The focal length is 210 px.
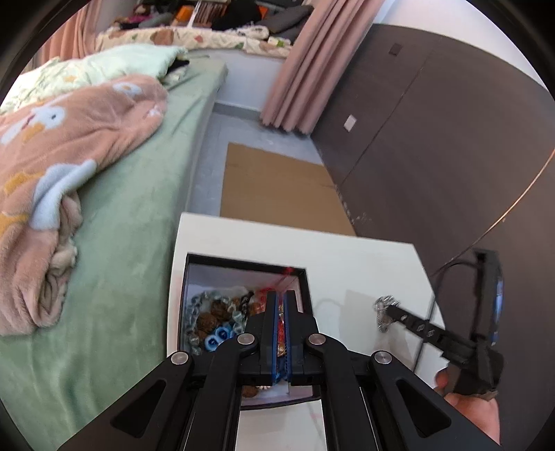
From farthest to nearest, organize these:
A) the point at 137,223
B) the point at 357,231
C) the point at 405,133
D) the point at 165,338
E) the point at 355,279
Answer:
the point at 357,231 → the point at 405,133 → the point at 355,279 → the point at 137,223 → the point at 165,338

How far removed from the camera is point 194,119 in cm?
41.1

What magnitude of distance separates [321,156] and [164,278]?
145.0 cm

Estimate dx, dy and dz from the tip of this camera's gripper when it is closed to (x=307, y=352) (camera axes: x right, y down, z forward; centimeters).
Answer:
(1.1, 0.8, -5.6)

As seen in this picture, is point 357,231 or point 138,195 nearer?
point 138,195

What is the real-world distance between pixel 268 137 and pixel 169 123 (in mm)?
1130

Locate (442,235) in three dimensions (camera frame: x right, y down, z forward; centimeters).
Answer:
(58.2, -2.1, 59.7)

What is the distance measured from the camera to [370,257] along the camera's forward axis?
0.320m

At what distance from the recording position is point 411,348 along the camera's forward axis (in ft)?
0.799

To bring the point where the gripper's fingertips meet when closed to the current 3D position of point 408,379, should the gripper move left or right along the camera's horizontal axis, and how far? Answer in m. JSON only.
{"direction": "right", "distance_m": 0.044}

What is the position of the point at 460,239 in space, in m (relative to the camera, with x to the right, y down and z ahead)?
(0.607, -0.005, 0.526)

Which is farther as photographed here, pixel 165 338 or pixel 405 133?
pixel 405 133

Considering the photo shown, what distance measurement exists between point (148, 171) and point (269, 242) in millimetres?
210

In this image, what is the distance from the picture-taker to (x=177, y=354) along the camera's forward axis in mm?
65

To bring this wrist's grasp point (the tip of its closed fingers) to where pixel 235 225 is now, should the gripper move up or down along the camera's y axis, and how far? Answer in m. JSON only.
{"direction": "up", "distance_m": 0.054}

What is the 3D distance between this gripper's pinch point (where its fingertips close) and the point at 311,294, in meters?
0.122

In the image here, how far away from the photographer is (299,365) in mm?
68

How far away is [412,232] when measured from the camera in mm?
728

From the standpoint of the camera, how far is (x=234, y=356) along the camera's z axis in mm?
67

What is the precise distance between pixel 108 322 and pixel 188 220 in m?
0.148

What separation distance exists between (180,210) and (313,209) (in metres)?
0.828

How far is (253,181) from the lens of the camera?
3.334 ft

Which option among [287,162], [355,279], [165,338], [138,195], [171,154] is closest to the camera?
[165,338]

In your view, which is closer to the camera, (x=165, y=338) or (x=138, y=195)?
(x=165, y=338)

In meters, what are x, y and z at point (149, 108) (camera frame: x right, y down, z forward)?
(-0.270, -0.276, 0.319)

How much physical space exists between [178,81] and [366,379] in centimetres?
81.2

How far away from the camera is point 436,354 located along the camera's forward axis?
0.808 ft
